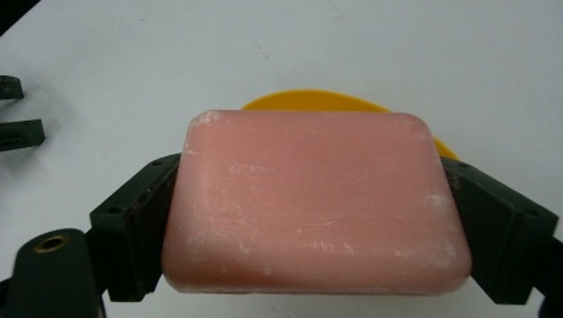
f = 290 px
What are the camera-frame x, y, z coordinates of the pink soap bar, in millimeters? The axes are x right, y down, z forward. (8, 13, 71)
